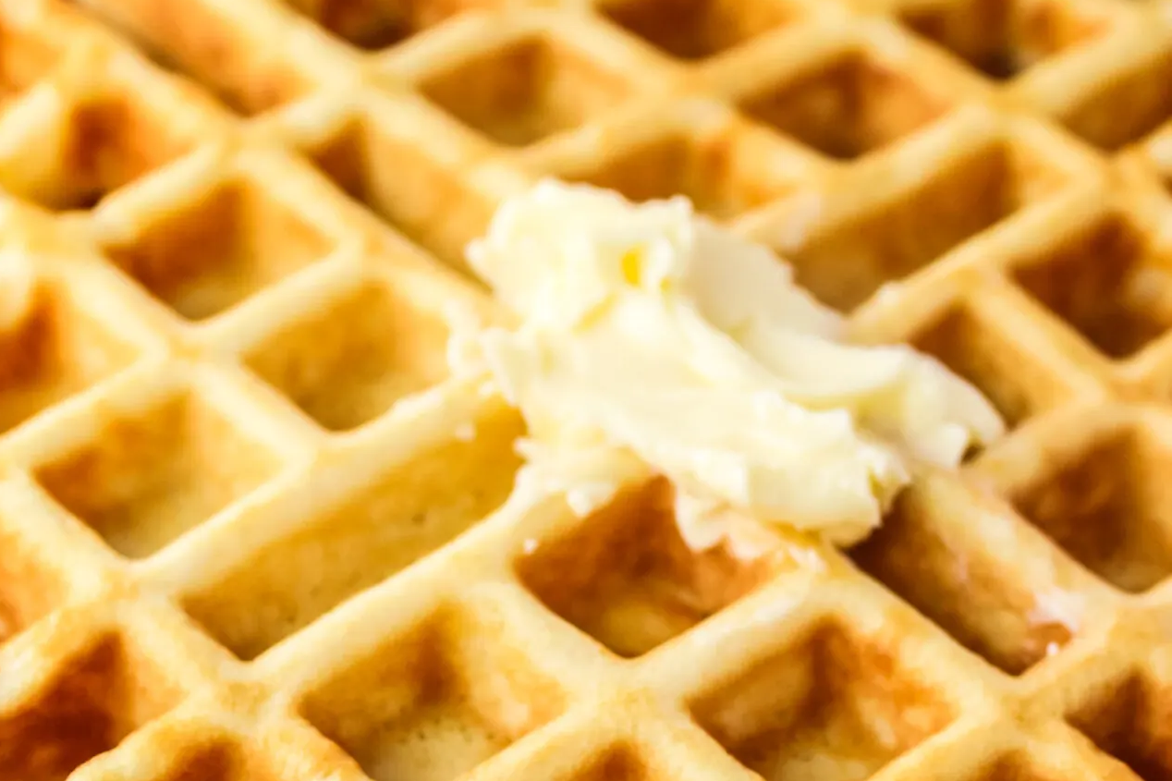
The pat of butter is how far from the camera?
38.6 centimetres.
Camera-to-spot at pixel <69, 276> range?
41.3 centimetres.
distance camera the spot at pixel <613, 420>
38.5 centimetres.
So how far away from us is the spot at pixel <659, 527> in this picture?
38.9 centimetres.
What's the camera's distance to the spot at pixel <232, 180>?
42.5 centimetres.
